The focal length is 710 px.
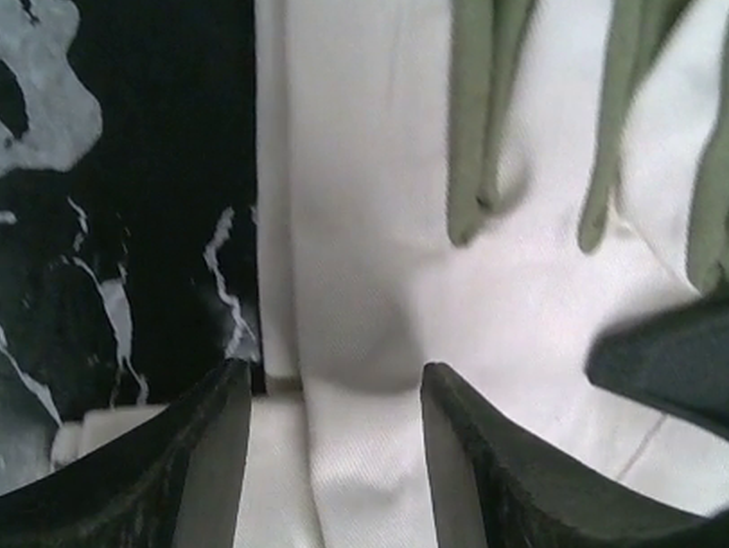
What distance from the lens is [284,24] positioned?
131 millimetres

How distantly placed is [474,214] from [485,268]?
14 mm

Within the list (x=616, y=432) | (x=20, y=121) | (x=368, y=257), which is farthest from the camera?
(x=616, y=432)

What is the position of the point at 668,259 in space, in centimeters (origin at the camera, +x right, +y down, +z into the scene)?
(7.0, -0.3, 16.5)

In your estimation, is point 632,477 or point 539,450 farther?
point 632,477

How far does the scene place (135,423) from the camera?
0.477ft

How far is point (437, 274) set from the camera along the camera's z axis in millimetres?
155

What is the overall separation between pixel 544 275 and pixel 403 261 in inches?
1.45

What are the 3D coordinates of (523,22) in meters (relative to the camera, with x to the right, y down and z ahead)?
(0.030, -0.047, 0.135)

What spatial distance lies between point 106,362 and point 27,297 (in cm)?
2.1

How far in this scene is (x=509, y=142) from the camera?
0.474 ft

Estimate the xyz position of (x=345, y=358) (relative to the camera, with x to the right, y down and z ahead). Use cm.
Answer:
(-0.4, 1.8, 15.1)

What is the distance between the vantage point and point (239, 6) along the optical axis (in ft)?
0.44

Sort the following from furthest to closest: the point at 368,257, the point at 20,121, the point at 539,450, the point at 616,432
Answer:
1. the point at 616,432
2. the point at 368,257
3. the point at 20,121
4. the point at 539,450

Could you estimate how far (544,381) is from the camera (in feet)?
0.59

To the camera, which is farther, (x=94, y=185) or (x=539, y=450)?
(x=94, y=185)

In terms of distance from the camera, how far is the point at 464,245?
154 millimetres

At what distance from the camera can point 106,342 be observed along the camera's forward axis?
5.60 inches

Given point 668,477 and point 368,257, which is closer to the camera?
point 368,257

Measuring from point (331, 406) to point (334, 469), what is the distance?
0.045ft

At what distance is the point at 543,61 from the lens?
0.14 m

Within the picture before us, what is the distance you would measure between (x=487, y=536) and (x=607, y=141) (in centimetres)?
9.5
